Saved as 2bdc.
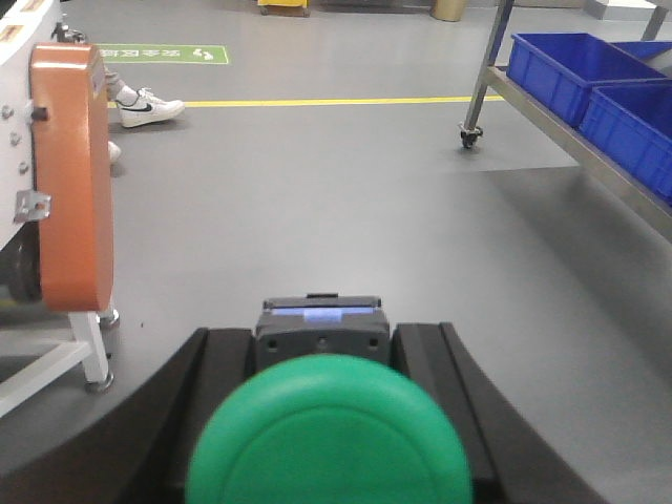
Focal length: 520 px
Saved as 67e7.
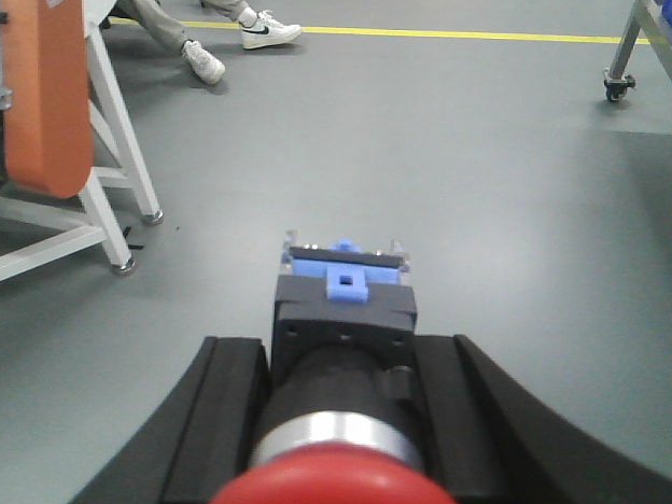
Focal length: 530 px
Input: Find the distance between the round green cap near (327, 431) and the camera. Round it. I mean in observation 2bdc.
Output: approx. 8 cm
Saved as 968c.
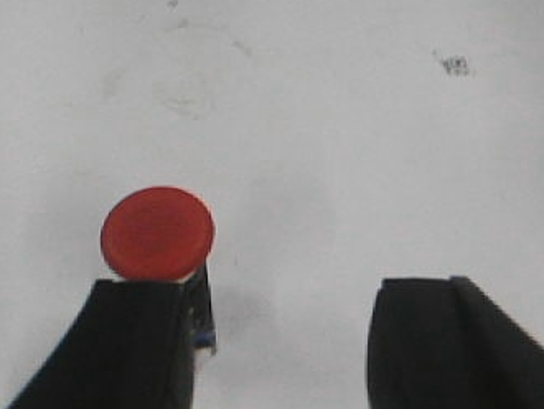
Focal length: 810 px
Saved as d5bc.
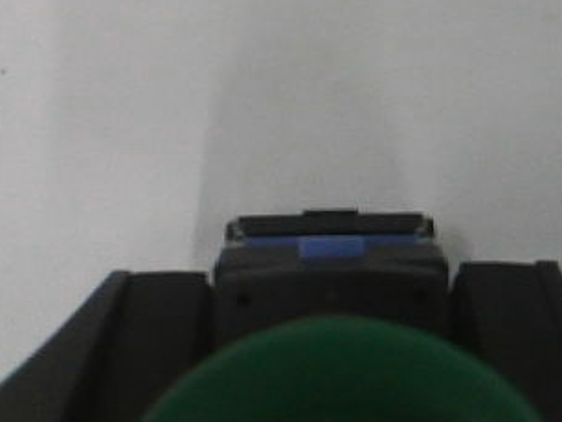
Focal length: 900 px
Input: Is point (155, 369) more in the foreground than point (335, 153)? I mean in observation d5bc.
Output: yep
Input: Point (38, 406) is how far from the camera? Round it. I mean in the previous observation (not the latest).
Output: approx. 9 cm
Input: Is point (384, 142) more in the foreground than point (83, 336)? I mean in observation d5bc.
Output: nope
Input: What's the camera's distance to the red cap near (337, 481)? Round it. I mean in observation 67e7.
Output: approx. 7 cm
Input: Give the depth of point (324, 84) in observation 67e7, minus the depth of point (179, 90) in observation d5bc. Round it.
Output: 204 cm
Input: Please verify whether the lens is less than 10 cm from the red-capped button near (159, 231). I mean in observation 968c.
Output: nope
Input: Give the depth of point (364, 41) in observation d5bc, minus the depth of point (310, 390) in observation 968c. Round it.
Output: -18 cm
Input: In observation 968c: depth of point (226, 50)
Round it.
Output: approx. 43 cm
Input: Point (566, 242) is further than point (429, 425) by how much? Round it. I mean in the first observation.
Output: approx. 180 cm
